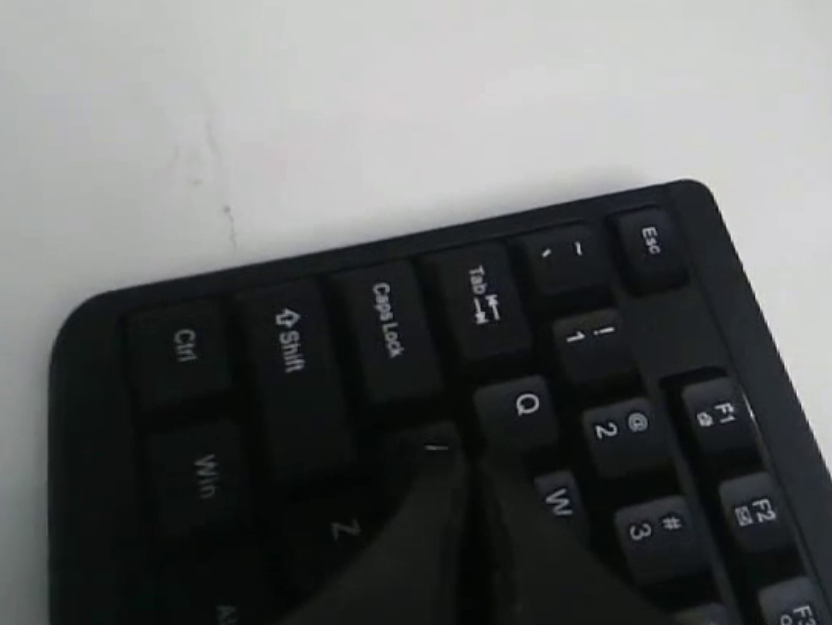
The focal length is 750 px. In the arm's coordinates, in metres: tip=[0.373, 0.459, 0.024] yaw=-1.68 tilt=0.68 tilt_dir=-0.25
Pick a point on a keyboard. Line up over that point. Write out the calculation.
Keyboard: pixel (585, 337)
Spot straight below the gripper: (446, 551)
Error right in the picture ≈ 0.025 m
Error up in the picture ≈ 0.040 m
Picture right, in the arm's axes = (cos(yaw), sin(yaw)) = (cos(-1.68), sin(-1.68)) = (-0.109, -0.994)
Picture up, in the arm's axes = (-sin(yaw), cos(yaw)) = (0.994, -0.109)
Move = error right × picture right + error up × picture up = 0.025 × (-0.109, -0.994) + 0.040 × (0.994, -0.109) = (0.037, -0.029) m
Target = tip + move = (0.373, 0.459) + (0.037, -0.029) = (0.410, 0.430) m
Distance to move = √(0.037² + (-0.029)²) = 0.047 m
Lined up already (within 0.02 m)? 0.047 ≥ 0.02, so no
